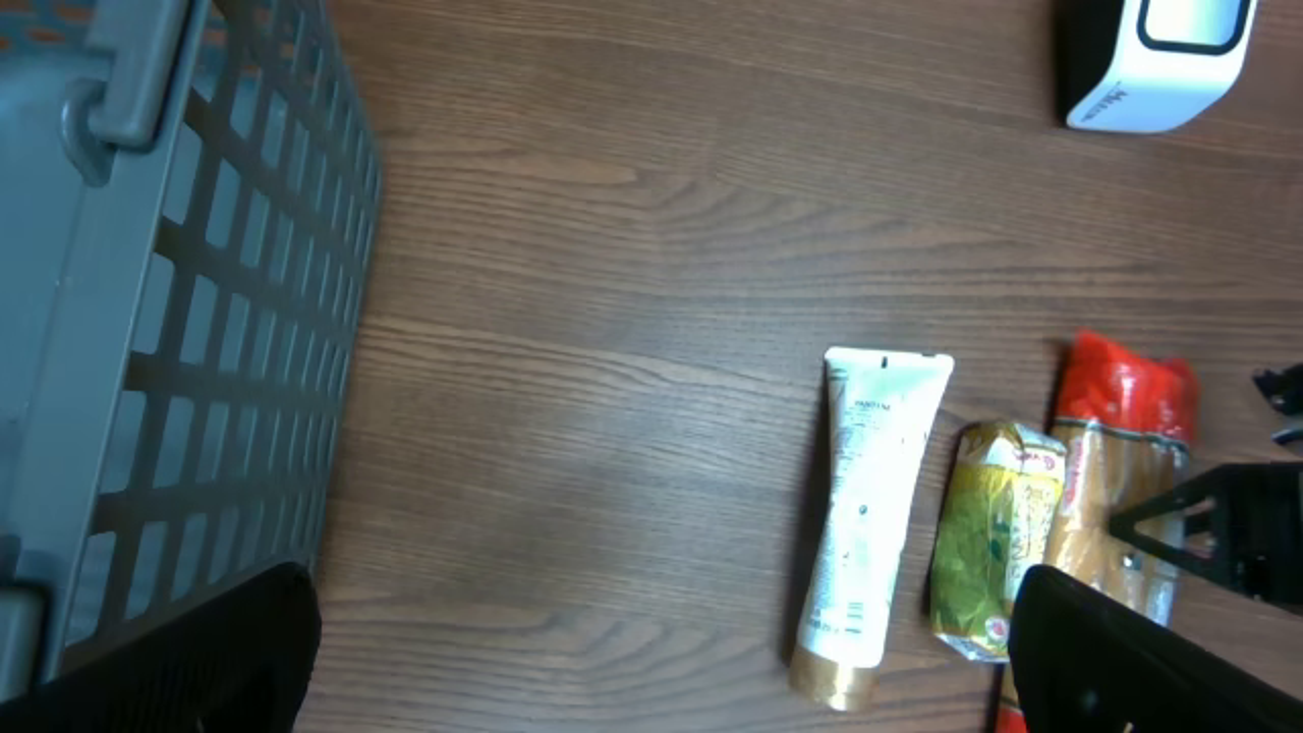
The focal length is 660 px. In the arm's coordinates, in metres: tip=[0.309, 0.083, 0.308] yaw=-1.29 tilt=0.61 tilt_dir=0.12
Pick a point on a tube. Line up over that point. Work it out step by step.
Tube: at (884, 383)
Spot straight below the gripper: (595, 496)
Offset right in the picture ≈ 0.172 m
Offset up in the picture ≈ 0.068 m
Picture right, in the arm's axes = (cos(yaw), sin(yaw)) = (cos(-1.29), sin(-1.29)) = (0.277, -0.961)
Picture up, in the arm's axes = (-sin(yaw), cos(yaw)) = (0.961, 0.277)
Move = offset right × picture right + offset up × picture up = 0.172 × (0.277, -0.961) + 0.068 × (0.961, 0.277) = (0.113, -0.146) m
New position = tip + move = (0.309, 0.083) + (0.113, -0.146) = (0.422, -0.063) m
Distance to move = √(0.113² + (-0.146)²) = 0.185 m
Lined up before moving (within 0.02 m)? 0.185 ≥ 0.02, so no
